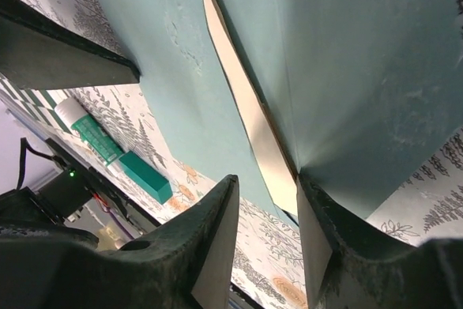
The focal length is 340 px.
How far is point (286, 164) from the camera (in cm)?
14.8
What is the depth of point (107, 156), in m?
0.308
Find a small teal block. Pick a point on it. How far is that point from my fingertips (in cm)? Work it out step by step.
Where the fingertips would meet: at (267, 181), depth ≈ 14.9 cm
Small teal block: at (139, 171), depth ≈ 29.0 cm
Forward = object depth − fingertip depth = 29.0 − 14.9 = 14.1 cm
Right of the fingertips ≈ -11.0 cm
Down from the fingertips ≈ 0.9 cm
Distance = √(forward² + right² + down²) = √(14.1² + (-11.0)² + 0.9²) = 17.9 cm
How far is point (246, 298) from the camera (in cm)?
38.6
